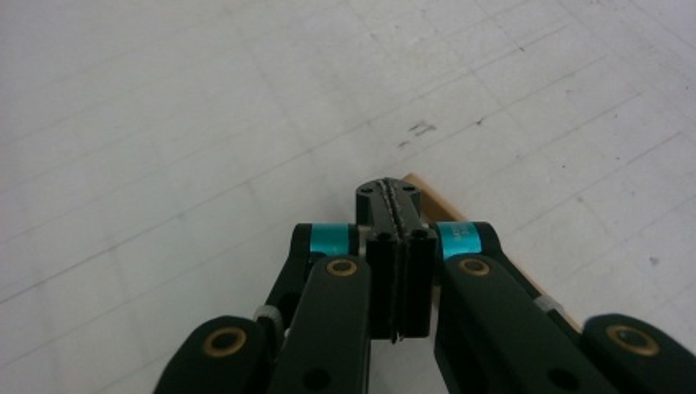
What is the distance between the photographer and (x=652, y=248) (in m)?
0.110

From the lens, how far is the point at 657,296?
0.105 meters

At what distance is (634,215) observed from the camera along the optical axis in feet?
0.374

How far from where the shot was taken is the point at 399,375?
0.325 feet

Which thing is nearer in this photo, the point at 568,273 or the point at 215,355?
the point at 215,355

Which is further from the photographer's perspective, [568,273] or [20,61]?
[20,61]

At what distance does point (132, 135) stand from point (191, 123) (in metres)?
0.022

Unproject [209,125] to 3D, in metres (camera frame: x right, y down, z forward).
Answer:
(-0.051, -0.026, 0.132)

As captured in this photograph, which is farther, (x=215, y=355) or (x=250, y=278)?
(x=250, y=278)

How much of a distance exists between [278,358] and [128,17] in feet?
0.556

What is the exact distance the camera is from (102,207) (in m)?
0.121

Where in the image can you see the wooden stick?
(427,189)

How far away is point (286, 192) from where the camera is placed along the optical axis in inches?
4.76

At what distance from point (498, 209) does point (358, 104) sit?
0.062 m

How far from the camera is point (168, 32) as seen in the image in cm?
15.0

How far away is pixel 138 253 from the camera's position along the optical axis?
11.5 centimetres

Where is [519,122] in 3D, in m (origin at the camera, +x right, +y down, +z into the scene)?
(0.062, -0.027, 0.128)

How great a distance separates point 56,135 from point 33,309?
0.209ft
